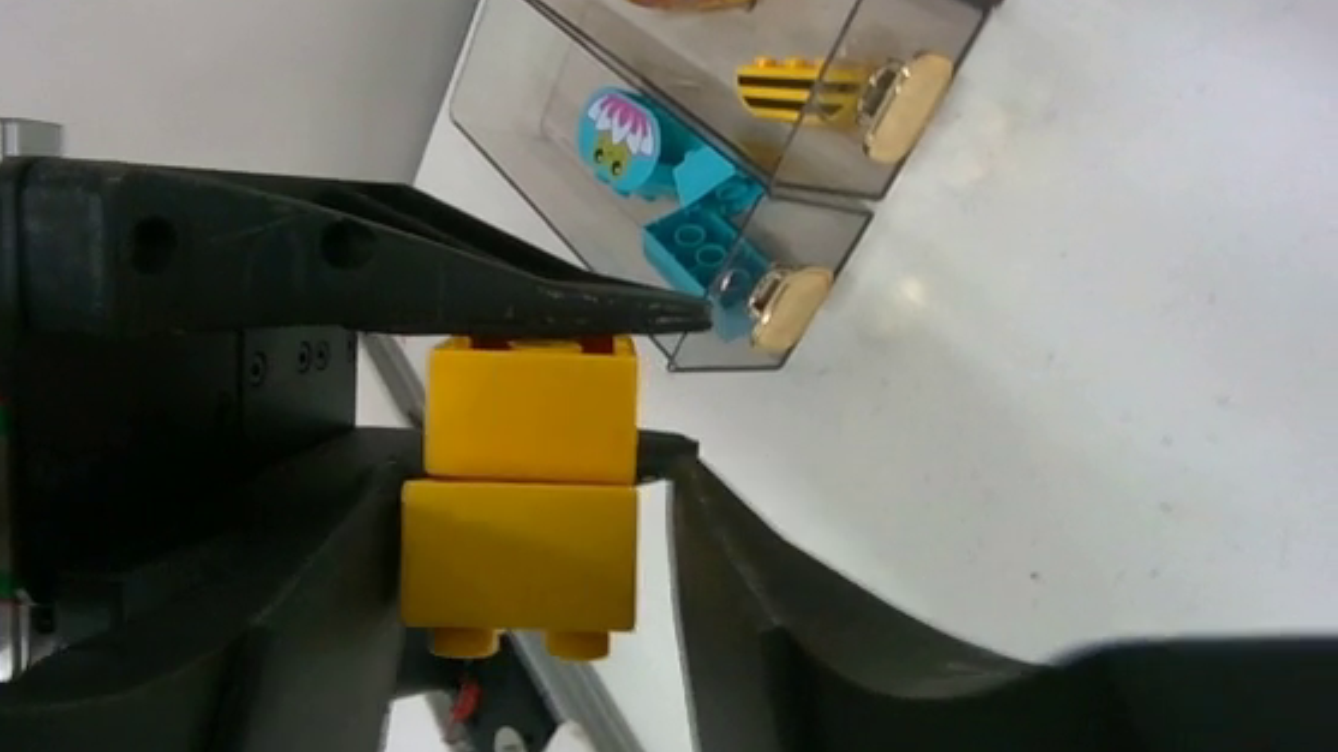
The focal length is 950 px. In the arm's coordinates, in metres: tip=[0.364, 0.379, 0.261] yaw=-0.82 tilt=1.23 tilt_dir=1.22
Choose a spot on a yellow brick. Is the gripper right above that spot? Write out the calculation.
Yellow brick: at (546, 409)
Where the gripper would land: (1139, 470)
Gap right in the image ≈ 0.009 m, after correcting for the viewing angle (in raw pixels, the point is left of the landing spot)
Gap up in the image ≈ 0.010 m
Image right, in the arm's axes = (cos(yaw), sin(yaw)) = (cos(-0.82), sin(-0.82)) = (0.682, -0.731)
Image up, in the arm's axes = (-sin(yaw), cos(yaw)) = (0.731, 0.682)
Move = gap right · image right + gap up · image up = 0.009 · (0.682, -0.731) + 0.010 · (0.731, 0.682) = (0.013, 0.000) m
New position = tip + move = (0.364, 0.379) + (0.013, 0.000) = (0.377, 0.379) m
Distance to move = √(0.013² + 0.000²) = 0.013 m
Lined up (within 0.02 m)? 0.013 < 0.02, so yes
